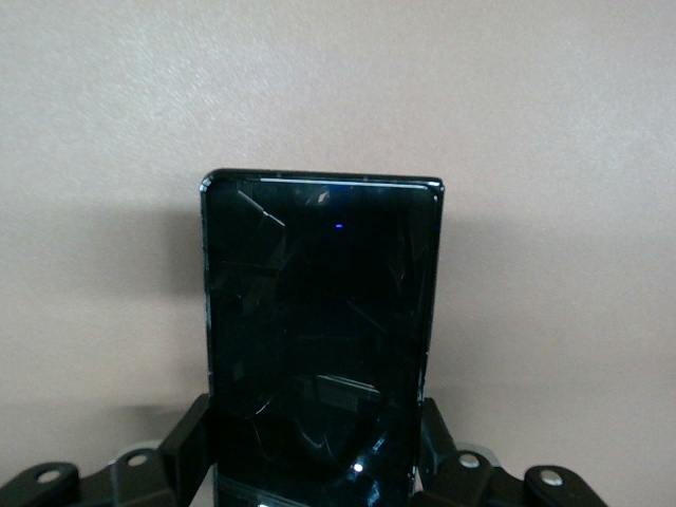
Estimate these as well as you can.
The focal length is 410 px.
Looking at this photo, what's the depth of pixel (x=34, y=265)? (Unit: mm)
127
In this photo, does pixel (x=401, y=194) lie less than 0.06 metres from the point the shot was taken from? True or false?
False.
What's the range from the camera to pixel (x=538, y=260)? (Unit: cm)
16.0
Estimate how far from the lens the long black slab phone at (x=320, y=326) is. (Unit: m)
0.127
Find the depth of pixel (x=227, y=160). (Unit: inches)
5.2
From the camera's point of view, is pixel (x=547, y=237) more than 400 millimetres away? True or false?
False.
